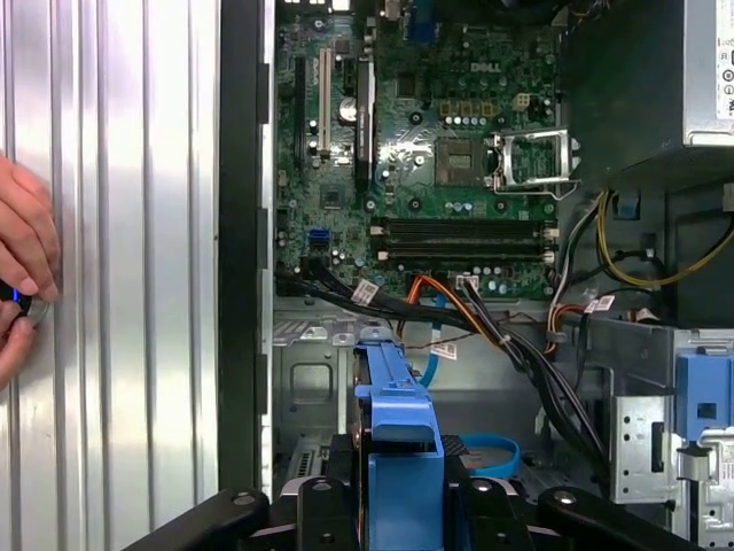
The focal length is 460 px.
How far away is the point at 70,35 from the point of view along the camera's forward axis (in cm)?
40.2

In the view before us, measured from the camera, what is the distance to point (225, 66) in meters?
0.231

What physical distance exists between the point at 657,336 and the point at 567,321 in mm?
103

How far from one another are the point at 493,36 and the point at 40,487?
0.566 meters

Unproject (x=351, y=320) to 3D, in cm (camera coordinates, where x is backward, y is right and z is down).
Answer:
(-37.4, -1.0, 3.3)

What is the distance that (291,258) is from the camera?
388 mm

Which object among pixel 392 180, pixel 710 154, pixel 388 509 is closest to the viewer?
pixel 388 509

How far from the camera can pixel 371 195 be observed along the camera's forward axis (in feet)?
1.291

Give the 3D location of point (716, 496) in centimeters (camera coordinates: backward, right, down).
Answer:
(-25.9, 20.3, 12.4)

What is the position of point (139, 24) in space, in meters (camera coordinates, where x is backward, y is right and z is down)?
(-0.404, -0.202, -0.229)

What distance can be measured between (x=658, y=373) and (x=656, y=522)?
0.296ft

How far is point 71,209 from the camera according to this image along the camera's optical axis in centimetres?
40.2

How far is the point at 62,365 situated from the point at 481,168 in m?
0.409

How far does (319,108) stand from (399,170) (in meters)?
0.085

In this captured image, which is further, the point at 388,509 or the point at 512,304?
the point at 512,304

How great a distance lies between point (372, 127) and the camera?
1.062 ft

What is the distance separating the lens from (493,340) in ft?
1.122

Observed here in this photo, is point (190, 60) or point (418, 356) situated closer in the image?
point (418, 356)

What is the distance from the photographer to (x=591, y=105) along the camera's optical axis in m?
0.358

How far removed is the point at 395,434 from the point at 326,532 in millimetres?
38

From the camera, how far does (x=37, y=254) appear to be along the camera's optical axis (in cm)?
37.4

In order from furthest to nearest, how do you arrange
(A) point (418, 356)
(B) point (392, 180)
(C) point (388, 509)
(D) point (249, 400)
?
(B) point (392, 180) > (A) point (418, 356) > (D) point (249, 400) > (C) point (388, 509)

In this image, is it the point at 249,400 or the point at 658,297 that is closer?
the point at 249,400
